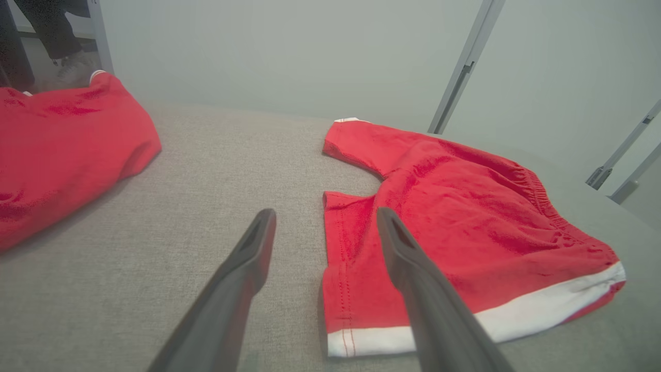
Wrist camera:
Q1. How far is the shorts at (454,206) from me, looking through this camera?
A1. 28.5 centimeters.

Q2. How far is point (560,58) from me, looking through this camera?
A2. 77.6 centimeters.

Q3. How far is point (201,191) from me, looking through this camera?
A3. 24.4 centimeters.

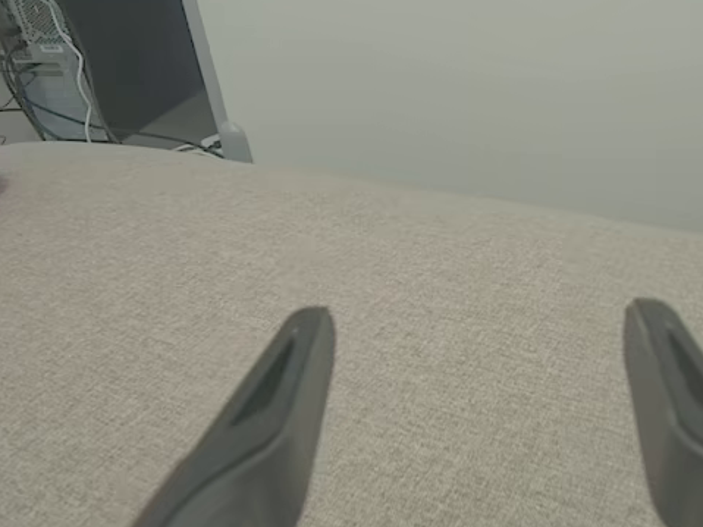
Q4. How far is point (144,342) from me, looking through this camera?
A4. 32.2 centimeters.

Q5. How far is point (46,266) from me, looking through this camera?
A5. 39.7 centimeters.

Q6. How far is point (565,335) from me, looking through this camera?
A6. 28.0 centimeters.

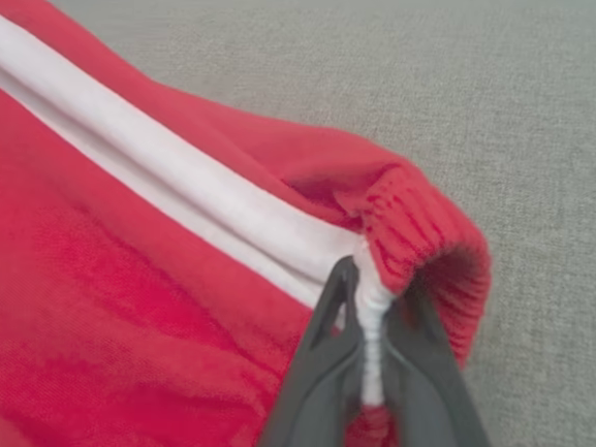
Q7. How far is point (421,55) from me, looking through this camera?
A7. 22.5 centimeters.

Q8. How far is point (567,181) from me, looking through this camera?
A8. 15.6 centimeters.

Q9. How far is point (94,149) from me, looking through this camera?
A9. 17.0 centimeters.

